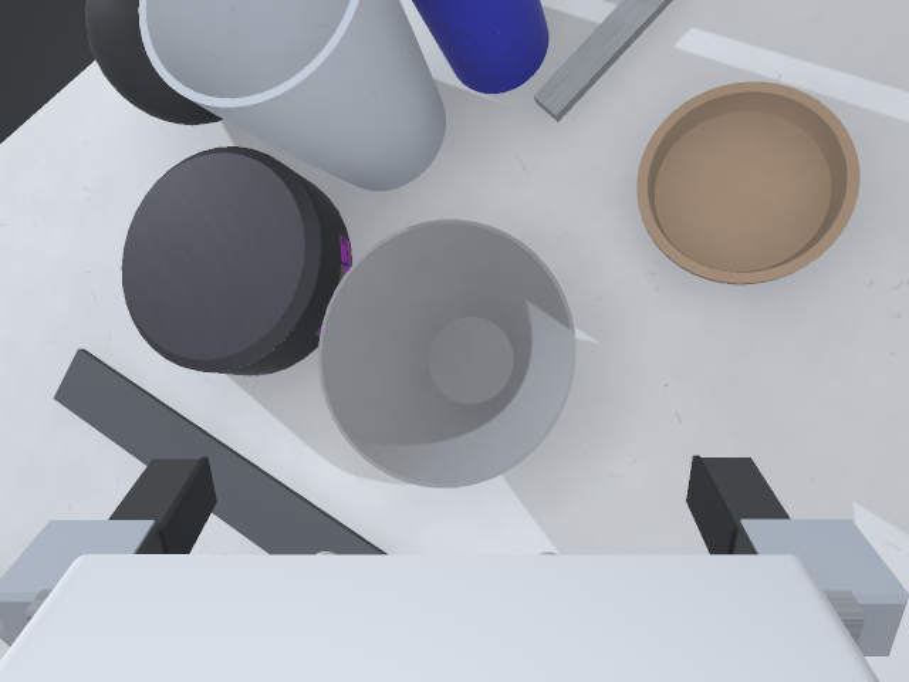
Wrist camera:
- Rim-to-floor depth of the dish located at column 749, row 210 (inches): 0.4
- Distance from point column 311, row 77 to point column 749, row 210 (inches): 5.9
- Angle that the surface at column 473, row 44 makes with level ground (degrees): 90
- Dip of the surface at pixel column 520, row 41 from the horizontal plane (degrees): 90
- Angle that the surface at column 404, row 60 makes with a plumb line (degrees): 5
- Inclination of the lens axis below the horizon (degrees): 73
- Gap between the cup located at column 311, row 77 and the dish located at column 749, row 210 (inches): 3.0
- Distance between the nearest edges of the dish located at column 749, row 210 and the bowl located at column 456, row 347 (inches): 1.7
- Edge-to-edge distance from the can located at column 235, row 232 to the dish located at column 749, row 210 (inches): 4.3
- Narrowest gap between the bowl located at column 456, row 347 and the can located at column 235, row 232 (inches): 0.6
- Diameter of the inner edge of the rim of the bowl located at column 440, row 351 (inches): 3.3
